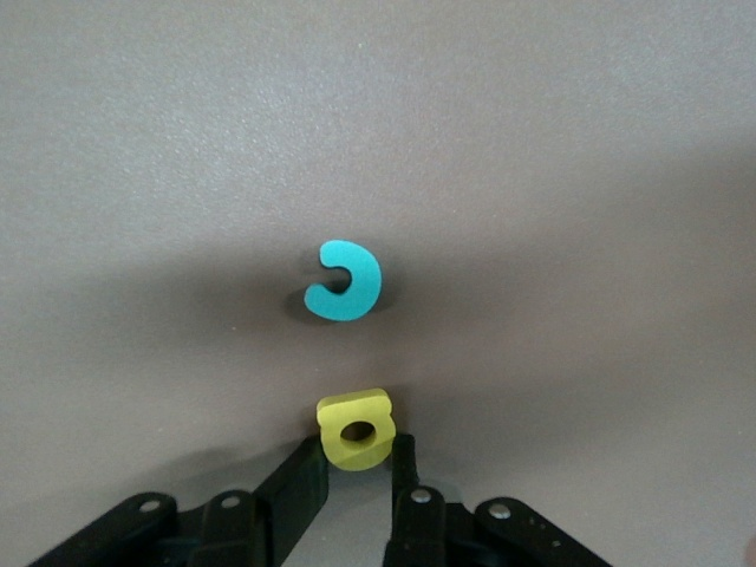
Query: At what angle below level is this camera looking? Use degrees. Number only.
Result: 78
